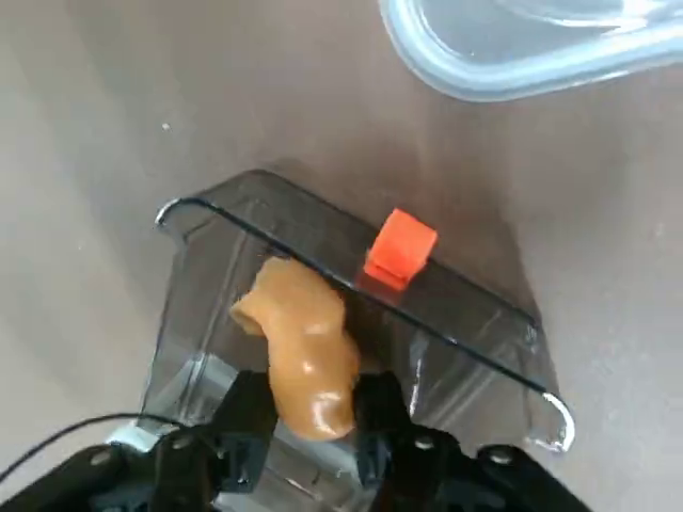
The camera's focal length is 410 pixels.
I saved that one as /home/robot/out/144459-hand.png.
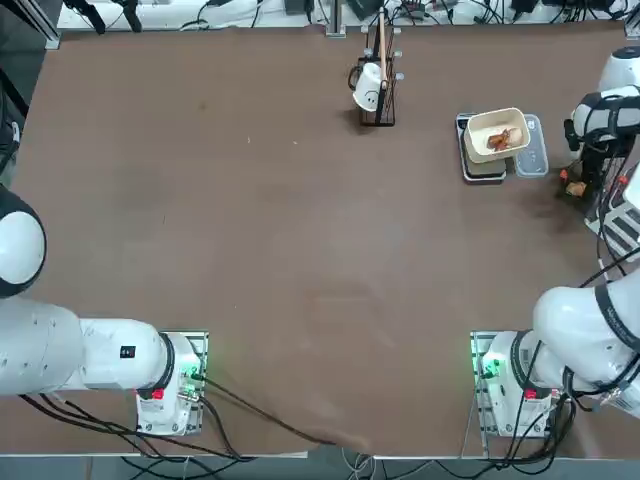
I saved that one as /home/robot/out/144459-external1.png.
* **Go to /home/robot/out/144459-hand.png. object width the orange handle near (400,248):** 1.6 centimeters.
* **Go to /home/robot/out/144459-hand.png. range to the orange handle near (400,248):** 11.4 centimeters.
